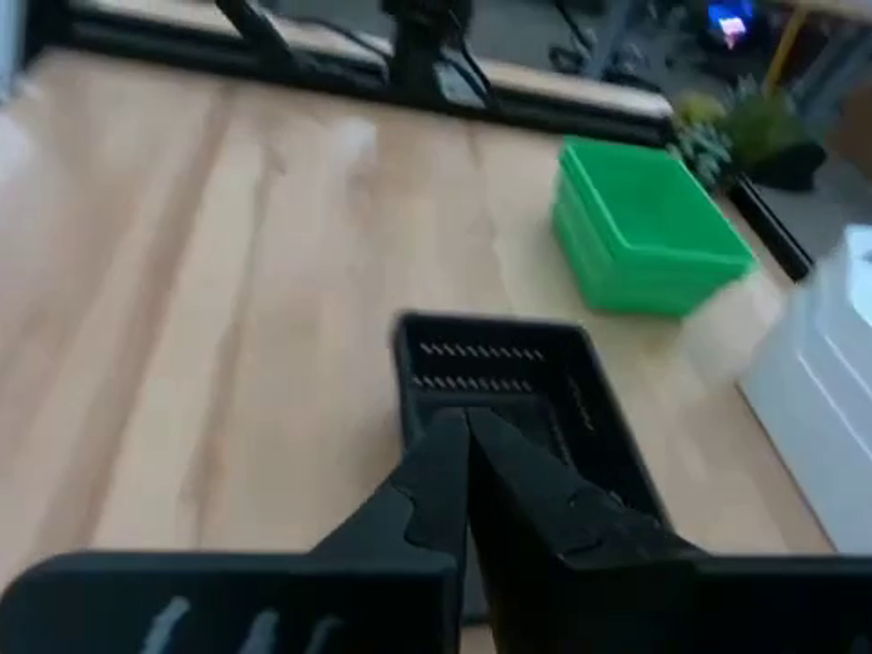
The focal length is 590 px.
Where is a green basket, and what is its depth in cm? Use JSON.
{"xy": [667, 227], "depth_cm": 50.0}
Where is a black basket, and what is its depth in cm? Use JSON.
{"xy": [515, 366], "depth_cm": 33.9}
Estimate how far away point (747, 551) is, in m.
0.324
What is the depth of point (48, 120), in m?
0.477
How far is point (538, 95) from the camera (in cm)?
67.3
